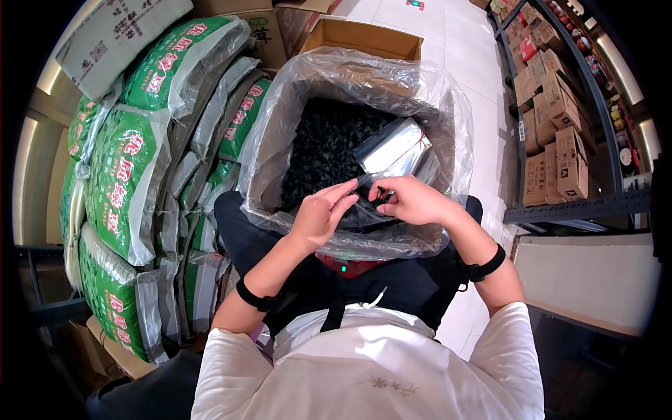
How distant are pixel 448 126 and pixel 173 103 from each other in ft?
2.323

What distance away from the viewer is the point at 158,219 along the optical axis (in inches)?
17.98

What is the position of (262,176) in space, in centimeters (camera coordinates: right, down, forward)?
(-19.2, -7.9, 50.7)

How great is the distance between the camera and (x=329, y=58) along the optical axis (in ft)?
1.543

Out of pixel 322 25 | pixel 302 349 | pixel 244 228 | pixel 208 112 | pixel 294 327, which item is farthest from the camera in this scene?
pixel 322 25

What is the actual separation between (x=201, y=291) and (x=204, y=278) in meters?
0.063

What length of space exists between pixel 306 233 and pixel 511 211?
1261 mm

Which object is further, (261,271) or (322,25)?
(322,25)

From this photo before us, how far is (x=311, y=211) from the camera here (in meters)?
0.316

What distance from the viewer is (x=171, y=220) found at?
504mm

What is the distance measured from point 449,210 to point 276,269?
0.911 feet

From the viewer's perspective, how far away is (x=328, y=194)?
329mm

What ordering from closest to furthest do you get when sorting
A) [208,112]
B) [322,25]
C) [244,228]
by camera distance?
[244,228]
[208,112]
[322,25]

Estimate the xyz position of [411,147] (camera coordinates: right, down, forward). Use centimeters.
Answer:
(22.6, -19.2, 63.2)

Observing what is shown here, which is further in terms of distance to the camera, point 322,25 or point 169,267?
point 322,25

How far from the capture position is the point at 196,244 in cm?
68.5

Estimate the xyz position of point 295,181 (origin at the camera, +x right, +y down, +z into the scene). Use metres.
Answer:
(-0.151, -0.091, 0.716)

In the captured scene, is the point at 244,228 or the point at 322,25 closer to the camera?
the point at 244,228

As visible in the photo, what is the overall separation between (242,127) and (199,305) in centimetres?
74.6

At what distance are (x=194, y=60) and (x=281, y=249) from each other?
0.537 m

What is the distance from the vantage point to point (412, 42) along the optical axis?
62.1 cm

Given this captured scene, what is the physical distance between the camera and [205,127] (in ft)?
1.746

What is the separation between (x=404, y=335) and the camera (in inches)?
11.47
